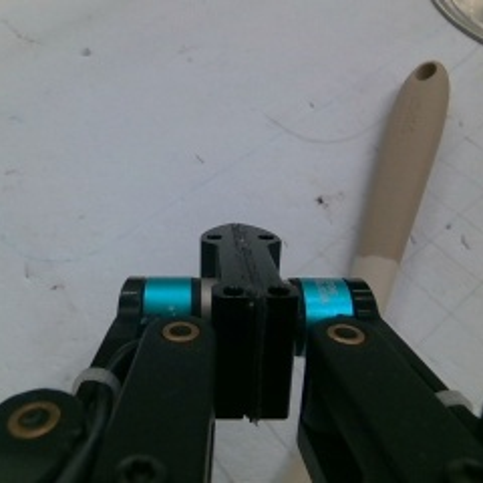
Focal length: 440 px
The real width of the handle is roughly 2cm.
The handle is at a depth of 18cm.
